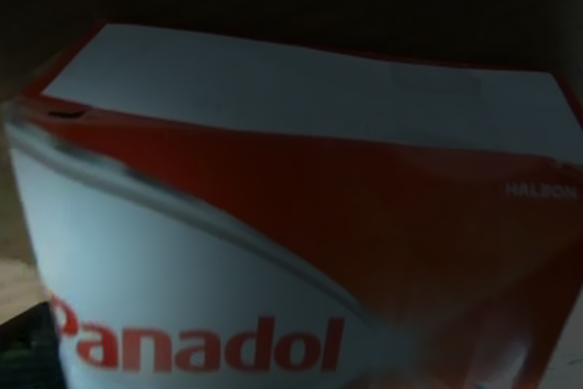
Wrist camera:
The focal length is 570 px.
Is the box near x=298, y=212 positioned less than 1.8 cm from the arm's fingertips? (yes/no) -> No.
